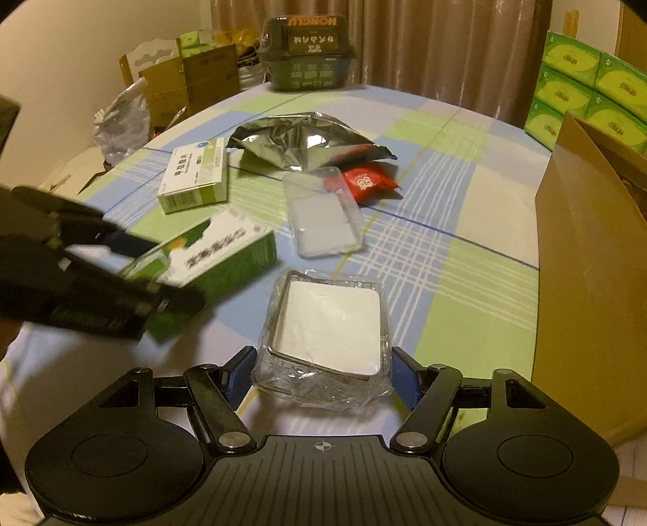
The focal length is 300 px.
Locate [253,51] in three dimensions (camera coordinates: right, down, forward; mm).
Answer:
(-340, -1145, 1175)

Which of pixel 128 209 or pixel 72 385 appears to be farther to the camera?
pixel 128 209

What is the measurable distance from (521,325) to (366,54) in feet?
4.778

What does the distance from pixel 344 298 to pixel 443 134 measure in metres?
0.407

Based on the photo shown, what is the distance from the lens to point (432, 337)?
0.626 ft

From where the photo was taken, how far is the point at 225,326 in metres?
0.197

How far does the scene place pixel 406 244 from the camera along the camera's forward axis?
25.0 cm

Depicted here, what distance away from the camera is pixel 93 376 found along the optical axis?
165 mm

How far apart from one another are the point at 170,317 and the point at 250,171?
0.211 meters

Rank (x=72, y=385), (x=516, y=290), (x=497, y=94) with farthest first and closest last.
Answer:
1. (x=497, y=94)
2. (x=516, y=290)
3. (x=72, y=385)

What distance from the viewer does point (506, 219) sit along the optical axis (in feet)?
0.901

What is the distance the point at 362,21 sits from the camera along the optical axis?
3.296 ft

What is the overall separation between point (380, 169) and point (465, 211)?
0.322 feet

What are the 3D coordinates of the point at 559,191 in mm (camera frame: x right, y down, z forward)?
(225, -84, 213)

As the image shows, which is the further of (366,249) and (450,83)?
(450,83)

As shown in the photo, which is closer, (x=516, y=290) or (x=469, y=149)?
(x=516, y=290)

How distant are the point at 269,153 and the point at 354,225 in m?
0.135

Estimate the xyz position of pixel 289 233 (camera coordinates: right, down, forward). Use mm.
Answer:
(-27, -41, 259)

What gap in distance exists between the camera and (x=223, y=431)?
0.060 m

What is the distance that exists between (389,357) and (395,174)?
25.7cm

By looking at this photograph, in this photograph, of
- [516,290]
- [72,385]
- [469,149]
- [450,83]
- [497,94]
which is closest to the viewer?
[72,385]

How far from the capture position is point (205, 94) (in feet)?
3.314

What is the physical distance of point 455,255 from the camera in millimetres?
241
